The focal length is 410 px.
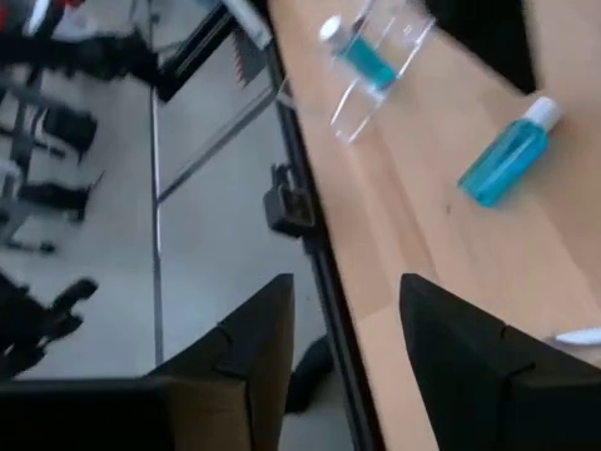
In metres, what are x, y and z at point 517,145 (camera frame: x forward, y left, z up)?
(0.299, -0.164, 0.060)

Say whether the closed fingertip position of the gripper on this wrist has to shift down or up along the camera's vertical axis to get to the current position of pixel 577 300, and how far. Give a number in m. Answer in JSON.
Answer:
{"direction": "down", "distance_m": 0.032}

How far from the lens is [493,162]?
1.011 ft

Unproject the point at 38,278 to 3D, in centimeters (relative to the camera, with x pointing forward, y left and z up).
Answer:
(364.5, 231.3, -46.9)

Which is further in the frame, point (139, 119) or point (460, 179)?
point (139, 119)

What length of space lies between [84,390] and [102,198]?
3497mm

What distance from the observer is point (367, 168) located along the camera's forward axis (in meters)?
0.420

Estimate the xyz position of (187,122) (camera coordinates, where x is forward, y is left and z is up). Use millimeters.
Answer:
(2574, 711, 651)

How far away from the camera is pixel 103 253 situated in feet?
9.458

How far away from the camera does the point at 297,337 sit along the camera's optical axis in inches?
59.90

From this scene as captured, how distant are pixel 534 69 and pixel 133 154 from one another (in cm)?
311.9

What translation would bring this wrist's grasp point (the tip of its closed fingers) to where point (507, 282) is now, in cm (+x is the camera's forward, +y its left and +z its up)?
(19.0, -14.1, -2.5)

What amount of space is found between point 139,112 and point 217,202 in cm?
152.1

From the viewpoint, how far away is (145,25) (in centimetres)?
341.3

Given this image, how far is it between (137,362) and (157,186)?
1.069 meters

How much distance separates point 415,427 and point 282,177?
28.0cm

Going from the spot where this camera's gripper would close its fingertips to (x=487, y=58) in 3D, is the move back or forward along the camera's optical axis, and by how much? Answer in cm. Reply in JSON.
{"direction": "forward", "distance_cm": 10.8}

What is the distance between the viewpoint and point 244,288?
178.5 centimetres

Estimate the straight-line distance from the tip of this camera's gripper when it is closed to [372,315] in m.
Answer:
0.276

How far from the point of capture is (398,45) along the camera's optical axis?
43.3 centimetres

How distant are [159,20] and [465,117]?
3.585 metres

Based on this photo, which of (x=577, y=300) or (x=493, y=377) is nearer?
(x=493, y=377)

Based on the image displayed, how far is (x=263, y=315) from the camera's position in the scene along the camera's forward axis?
0.079 metres

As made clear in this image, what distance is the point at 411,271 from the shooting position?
0.356 meters

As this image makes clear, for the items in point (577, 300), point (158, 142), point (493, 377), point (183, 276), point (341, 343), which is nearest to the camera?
point (493, 377)

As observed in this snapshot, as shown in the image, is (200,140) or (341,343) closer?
(341,343)

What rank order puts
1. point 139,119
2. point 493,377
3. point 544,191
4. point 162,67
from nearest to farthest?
point 493,377 → point 544,191 → point 162,67 → point 139,119
